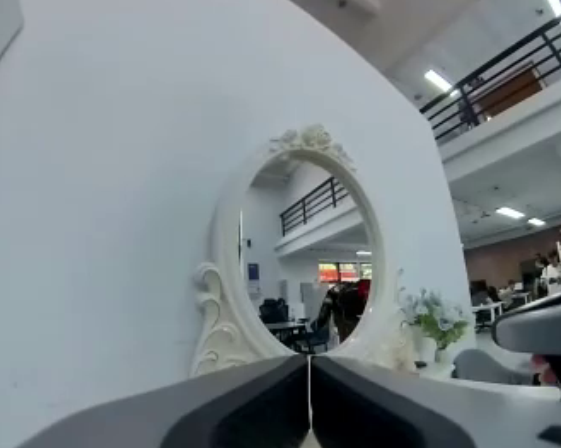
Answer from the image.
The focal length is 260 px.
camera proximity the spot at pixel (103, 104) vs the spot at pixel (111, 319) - the spot at pixel (111, 319)
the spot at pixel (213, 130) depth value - 0.667 meters
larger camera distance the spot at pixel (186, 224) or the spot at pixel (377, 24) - the spot at pixel (377, 24)
